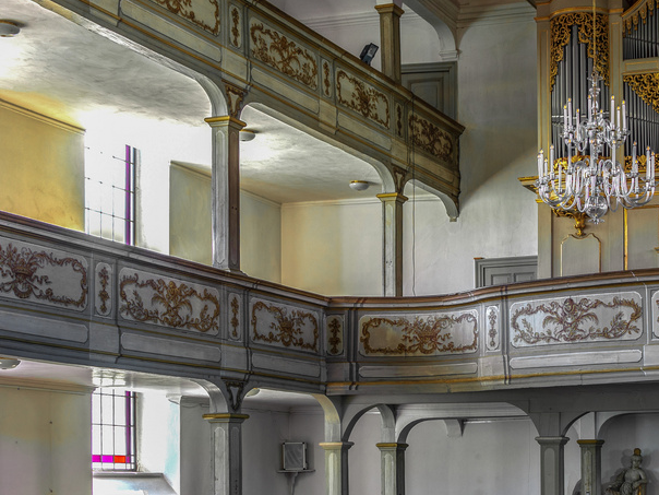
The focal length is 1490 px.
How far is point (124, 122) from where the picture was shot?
1866 centimetres

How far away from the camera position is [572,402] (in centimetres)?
1792

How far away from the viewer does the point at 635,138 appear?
698 inches

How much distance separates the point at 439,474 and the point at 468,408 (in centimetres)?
377

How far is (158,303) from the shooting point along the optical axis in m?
14.1

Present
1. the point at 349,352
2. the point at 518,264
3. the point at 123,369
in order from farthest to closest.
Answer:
1. the point at 518,264
2. the point at 349,352
3. the point at 123,369

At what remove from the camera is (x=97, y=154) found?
20.0 metres

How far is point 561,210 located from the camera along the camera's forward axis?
17.3 m

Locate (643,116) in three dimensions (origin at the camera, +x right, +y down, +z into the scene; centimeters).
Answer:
(379, -158, 1783)

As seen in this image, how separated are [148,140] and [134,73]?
3847 millimetres

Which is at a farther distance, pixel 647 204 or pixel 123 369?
pixel 647 204

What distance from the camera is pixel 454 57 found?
21509mm

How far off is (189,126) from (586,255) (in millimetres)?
5256

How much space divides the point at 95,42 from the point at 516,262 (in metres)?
7.90

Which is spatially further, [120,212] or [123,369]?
[120,212]

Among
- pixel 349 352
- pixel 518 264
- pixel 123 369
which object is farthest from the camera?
pixel 518 264

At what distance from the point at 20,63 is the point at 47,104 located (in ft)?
6.76

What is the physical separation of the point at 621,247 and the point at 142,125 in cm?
618

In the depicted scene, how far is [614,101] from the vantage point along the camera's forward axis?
13748mm

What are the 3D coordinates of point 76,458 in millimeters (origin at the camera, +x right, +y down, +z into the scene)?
(-3235, 2706, 19353)

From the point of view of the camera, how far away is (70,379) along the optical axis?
58.7 feet

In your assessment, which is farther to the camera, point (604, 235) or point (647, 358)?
point (604, 235)

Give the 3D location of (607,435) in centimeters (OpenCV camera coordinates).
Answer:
(403, 272, 2144)
